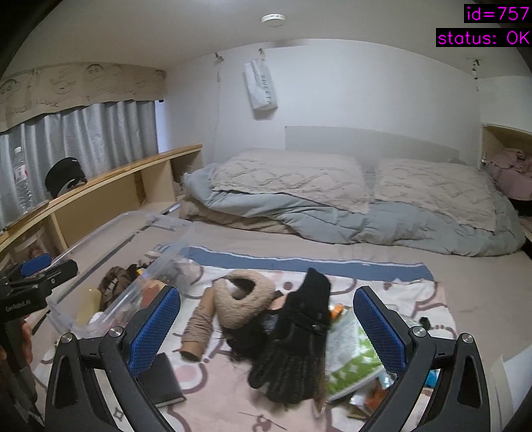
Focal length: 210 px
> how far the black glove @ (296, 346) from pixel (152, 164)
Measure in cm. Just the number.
96.7
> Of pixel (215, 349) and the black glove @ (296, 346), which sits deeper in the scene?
pixel (215, 349)
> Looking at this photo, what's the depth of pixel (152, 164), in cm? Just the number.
85.1
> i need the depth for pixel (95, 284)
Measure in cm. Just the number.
49.6
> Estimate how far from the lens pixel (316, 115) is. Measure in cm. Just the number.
100.4
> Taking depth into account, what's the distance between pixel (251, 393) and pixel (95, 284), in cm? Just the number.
60.7
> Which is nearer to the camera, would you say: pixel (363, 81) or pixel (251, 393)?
pixel (251, 393)
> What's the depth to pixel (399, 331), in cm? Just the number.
6.6
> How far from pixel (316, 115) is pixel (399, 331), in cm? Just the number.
118.0
